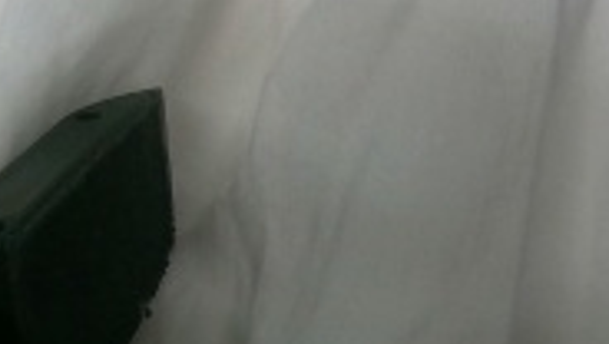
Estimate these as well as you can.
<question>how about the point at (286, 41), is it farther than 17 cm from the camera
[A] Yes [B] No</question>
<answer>[B]</answer>
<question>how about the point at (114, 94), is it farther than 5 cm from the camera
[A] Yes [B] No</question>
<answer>[A]</answer>
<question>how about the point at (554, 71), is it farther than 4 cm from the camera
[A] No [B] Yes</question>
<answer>[B]</answer>
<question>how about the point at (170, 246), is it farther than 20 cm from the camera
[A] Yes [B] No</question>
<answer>[B]</answer>
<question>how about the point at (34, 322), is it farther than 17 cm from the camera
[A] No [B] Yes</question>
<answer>[A]</answer>
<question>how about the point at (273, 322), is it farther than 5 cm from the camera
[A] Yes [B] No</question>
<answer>[A]</answer>
